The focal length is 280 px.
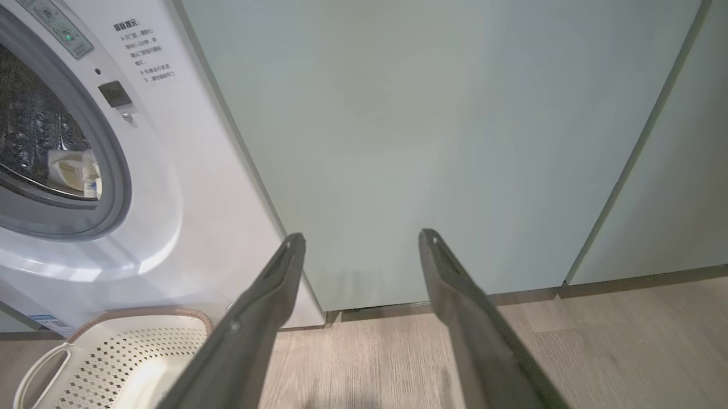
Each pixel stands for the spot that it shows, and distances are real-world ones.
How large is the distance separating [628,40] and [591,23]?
0.142 ft

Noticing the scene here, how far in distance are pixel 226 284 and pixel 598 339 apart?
25.15 inches

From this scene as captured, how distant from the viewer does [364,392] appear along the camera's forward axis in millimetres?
462

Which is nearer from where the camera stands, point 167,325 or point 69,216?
point 69,216

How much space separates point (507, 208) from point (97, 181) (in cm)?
58.0

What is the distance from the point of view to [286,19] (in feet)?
0.683

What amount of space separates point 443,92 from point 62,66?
351 millimetres

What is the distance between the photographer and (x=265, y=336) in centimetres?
7.1

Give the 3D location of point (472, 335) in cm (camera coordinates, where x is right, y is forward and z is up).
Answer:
(2.9, 7.2, -3.4)

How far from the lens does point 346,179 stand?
0.308m

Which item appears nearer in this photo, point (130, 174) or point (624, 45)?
point (624, 45)

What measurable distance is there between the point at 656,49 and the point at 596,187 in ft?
0.517

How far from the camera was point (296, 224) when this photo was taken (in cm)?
35.0

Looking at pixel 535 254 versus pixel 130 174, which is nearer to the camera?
pixel 130 174

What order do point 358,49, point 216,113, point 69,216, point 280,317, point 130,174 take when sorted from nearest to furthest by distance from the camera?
point 280,317
point 358,49
point 216,113
point 130,174
point 69,216

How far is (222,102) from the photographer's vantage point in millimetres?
251

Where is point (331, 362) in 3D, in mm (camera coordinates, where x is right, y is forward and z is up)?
(-58, 506, -288)

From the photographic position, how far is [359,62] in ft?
0.757

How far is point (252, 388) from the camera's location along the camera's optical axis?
0.203 feet

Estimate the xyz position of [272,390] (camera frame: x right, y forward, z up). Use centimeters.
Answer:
(-16.2, 49.4, -33.4)

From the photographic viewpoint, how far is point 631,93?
0.256 m

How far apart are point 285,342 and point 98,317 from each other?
0.333 m

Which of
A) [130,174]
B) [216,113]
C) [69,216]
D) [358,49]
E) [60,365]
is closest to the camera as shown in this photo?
[358,49]
